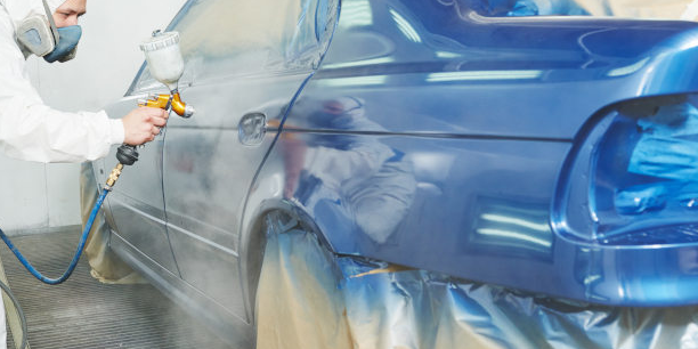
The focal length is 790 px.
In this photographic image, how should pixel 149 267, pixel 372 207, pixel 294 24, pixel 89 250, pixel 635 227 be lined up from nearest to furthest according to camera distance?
pixel 635 227 → pixel 372 207 → pixel 294 24 → pixel 149 267 → pixel 89 250

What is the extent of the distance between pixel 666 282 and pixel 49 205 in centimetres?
468

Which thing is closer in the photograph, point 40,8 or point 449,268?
point 449,268

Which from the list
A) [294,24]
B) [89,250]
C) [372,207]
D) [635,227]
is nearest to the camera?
[635,227]

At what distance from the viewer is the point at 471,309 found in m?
1.43

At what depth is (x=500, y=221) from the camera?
4.39ft

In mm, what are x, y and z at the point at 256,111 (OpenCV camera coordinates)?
(-243, -165, 2043)

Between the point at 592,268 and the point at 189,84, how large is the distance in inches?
66.8

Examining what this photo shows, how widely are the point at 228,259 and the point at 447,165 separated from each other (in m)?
0.98

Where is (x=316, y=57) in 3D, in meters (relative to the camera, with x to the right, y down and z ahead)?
(-0.08, -0.29, 1.93)

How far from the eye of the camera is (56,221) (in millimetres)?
5234

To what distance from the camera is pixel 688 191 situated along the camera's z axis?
4.20ft

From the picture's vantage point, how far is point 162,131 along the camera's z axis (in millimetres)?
2620

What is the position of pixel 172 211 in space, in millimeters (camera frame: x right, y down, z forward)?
(-584, 123, 2572)

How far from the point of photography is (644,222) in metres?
1.26

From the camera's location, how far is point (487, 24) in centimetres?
151

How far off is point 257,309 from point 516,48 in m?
1.00

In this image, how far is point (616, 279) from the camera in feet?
3.99

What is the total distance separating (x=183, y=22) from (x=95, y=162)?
0.91 metres

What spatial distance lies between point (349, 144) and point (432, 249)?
0.33 meters

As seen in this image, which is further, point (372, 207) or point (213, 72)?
point (213, 72)

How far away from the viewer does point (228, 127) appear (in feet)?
7.13

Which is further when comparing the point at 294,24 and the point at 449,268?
the point at 294,24
